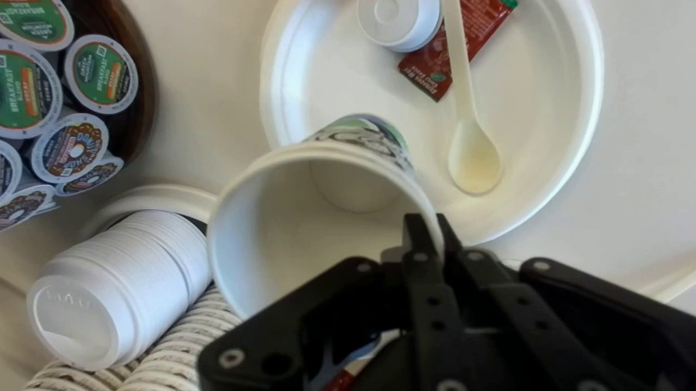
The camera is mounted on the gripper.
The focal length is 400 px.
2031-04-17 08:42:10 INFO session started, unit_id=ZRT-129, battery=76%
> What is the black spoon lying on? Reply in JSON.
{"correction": "the spoon is white, not black", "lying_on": "a white plate"}
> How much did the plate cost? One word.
Unknown
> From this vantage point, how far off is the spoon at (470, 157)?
28.5cm
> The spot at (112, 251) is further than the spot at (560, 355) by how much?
20.5cm
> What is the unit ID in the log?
ZRT-129
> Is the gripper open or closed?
Closed on the cup's rim
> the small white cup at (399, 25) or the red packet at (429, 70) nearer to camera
the small white cup
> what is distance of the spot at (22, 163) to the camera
23.2cm
